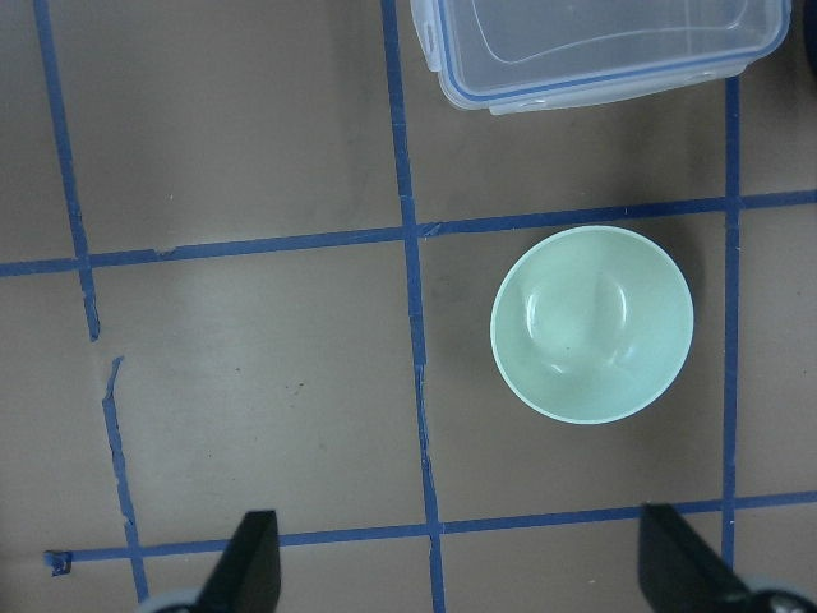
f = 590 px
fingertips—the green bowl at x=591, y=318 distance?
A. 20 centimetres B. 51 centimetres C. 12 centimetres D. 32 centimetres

D

